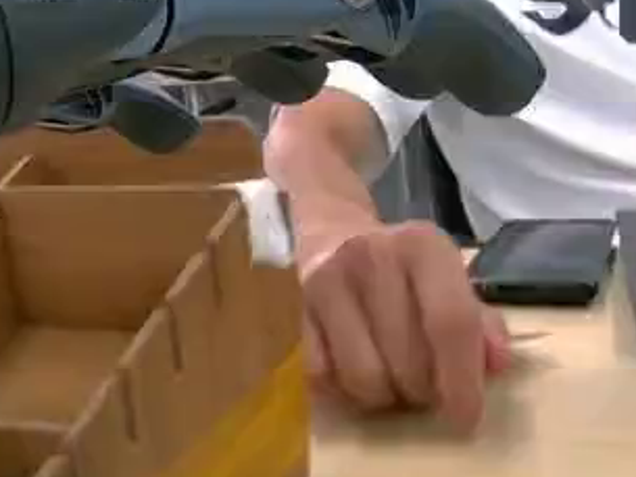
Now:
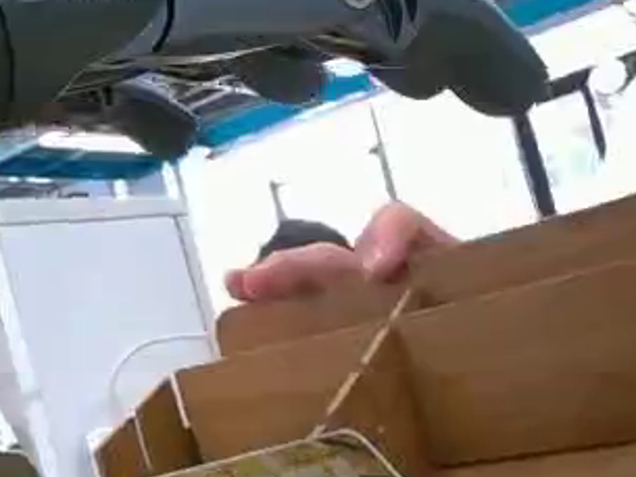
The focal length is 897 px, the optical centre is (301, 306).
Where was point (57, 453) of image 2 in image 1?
out of view
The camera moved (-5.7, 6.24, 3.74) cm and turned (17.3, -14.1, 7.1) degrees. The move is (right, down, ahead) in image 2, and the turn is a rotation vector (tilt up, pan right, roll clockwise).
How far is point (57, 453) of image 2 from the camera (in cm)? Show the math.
In image 1: out of view, so can't triangulate
Depth by eye: about 54.7 cm
